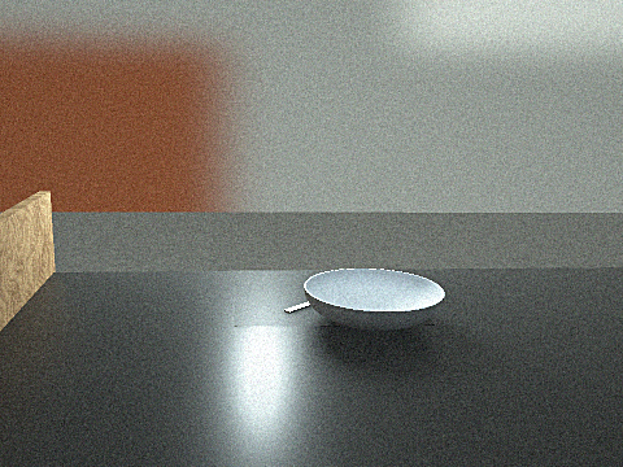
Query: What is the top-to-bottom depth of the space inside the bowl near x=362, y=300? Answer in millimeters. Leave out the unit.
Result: 53
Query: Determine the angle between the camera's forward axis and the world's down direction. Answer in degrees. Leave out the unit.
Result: 77
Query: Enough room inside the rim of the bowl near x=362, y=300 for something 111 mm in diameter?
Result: yes
